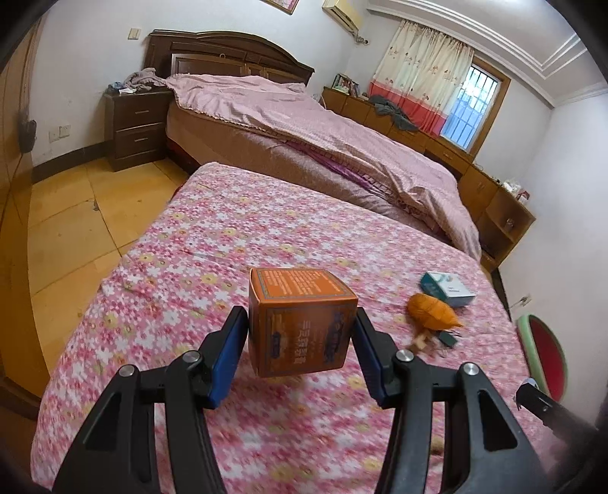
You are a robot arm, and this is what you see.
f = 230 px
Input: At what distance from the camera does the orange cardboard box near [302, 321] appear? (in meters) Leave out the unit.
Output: 0.099
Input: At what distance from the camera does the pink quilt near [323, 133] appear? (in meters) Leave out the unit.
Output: 0.924
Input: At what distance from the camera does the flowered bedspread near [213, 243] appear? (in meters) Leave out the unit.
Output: 0.210
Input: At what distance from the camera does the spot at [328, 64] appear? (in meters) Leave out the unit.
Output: 2.508
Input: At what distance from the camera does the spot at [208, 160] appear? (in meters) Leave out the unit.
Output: 1.096
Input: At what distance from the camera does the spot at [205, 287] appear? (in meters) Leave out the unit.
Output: 0.172
